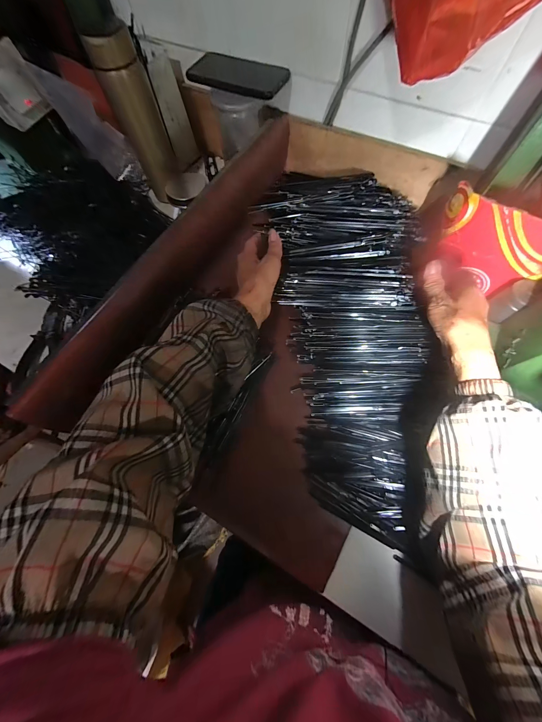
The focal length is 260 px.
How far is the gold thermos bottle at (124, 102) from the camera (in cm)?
44.4
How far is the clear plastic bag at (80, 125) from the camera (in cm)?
49.3
